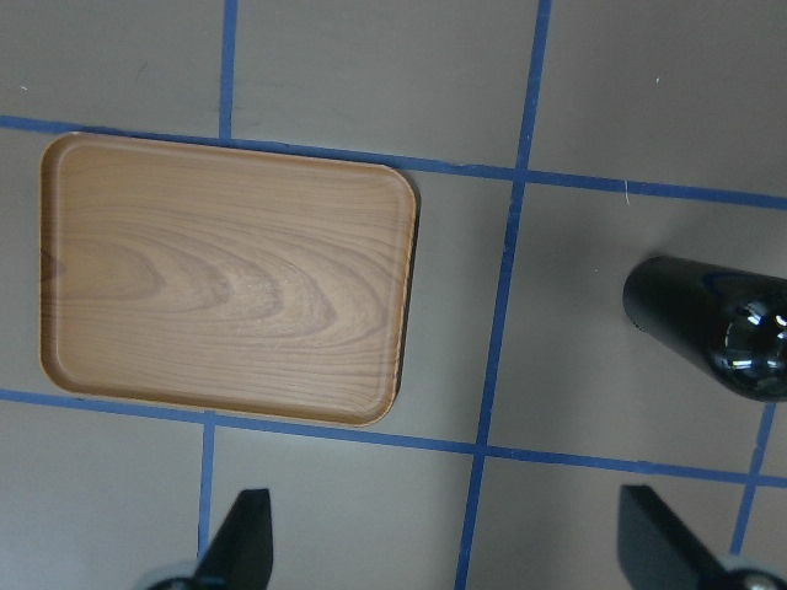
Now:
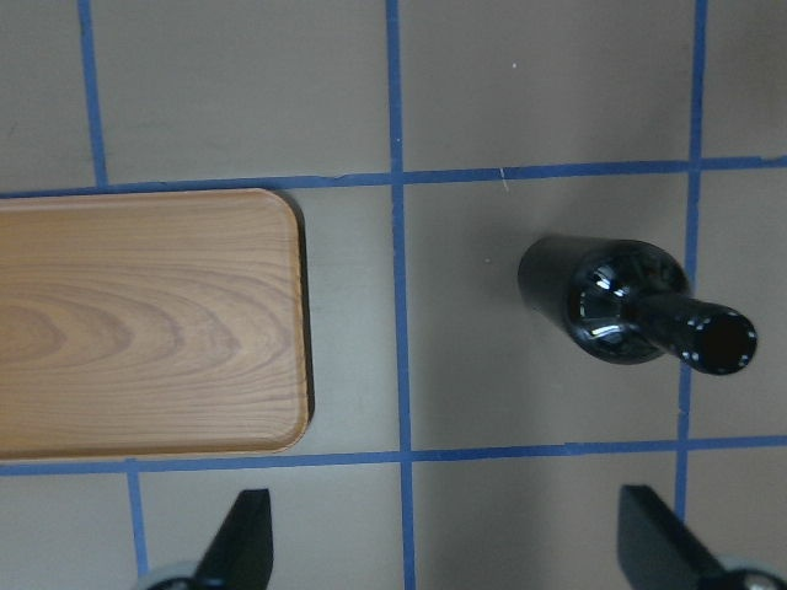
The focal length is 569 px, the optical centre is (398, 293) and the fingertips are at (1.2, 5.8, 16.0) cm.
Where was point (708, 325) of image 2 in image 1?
out of view
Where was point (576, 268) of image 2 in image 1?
[721, 299]
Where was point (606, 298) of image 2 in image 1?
[755, 333]
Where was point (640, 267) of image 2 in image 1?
out of view
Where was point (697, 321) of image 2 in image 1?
out of view
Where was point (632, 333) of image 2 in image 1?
[773, 372]
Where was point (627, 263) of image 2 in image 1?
[781, 303]
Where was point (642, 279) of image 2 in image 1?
out of view
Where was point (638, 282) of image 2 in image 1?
out of view
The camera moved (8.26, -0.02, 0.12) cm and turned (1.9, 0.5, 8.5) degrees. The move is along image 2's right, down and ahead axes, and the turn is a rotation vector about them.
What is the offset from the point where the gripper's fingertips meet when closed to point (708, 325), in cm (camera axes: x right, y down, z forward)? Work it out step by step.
Match in image 1: out of view, so can't triangulate
Depth ≈ 23.0 cm
Right of the camera = (x − centre x) × depth / focal length = (708 − 398) × 23.0 / 569 = 12.5 cm
Down from the camera = (y − centre y) × depth / focal length = (325 − 293) × 23.0 / 569 = 1.3 cm
Offset = (right, down, depth) − fingertips = (12.5, 1.3, 23.0) − (1.2, 5.8, 16.0) = (11.3, -4.5, 7.0) cm
Between the fingers? no
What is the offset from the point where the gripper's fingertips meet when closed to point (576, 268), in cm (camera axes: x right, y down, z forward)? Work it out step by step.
Match in image 1: (721, 299)
Lens distortion: small
Without the rotation = (721, 299) rotated by (-1.9, -0.5, -8.5) degrees = (713, 271)
Parallax in x = 713 − 576 = 137 px
Pixels from centre = 713 − 398 = 315 px
Depth = (focal length × move right − pixels from centre × move ahead) / parallax = (569 × 8.26 − 315 × 0.12) / 137 = (4699.94 − 37.8) / 137 = 4662.14 / 137 = 34.0 cm
Right of the camera = (x − centre x) × depth / focal length = (576 − 398) × 34.0 / 569 = 10.6 cm
Down from the camera = (y − centre y) × depth / focal length = (268 − 293) × 34.0 / 569 = -1.5 cm
Offset = (right, down, depth) − fingertips = (10.6, -1.5, 34.0) − (1.2, 5.8, 16.0) = (9.4, -7.3, 18.0) cm
Between the fingers? no
